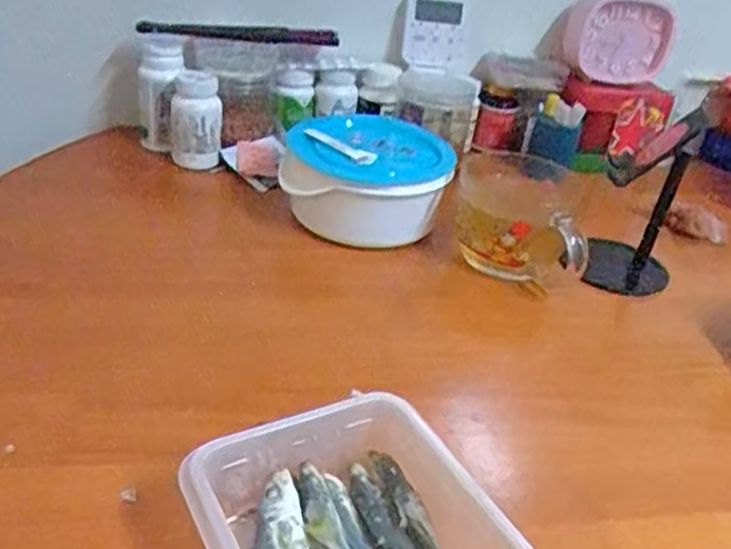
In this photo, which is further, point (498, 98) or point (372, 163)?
point (498, 98)

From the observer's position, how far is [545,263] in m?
0.604

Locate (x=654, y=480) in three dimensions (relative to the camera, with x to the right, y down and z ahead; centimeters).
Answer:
(17.9, 12.8, 43.3)

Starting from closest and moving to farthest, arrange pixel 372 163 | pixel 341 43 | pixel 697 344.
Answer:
1. pixel 697 344
2. pixel 372 163
3. pixel 341 43

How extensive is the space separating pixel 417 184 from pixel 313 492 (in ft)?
1.095

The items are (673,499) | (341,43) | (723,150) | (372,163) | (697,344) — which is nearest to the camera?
(673,499)

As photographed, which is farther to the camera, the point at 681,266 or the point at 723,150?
the point at 723,150

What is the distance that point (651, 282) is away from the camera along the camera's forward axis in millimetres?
633

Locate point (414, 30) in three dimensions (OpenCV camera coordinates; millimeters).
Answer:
(58, -289, 828)

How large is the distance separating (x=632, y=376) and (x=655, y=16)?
52.6cm

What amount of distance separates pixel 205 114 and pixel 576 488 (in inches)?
20.61

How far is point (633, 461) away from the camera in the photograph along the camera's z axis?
1.469 ft

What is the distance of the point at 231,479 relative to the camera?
13.85 inches

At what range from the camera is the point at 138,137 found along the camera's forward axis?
805 mm

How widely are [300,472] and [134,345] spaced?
0.191 meters

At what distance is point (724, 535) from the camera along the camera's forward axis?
399 mm

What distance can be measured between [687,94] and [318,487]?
2.704 feet

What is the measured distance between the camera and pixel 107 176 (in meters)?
0.727

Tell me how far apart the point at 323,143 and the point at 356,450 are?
34.6cm

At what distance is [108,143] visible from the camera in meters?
0.795

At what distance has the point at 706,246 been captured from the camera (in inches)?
29.06

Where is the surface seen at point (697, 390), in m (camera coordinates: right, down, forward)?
(0.243, 0.085, 0.513)
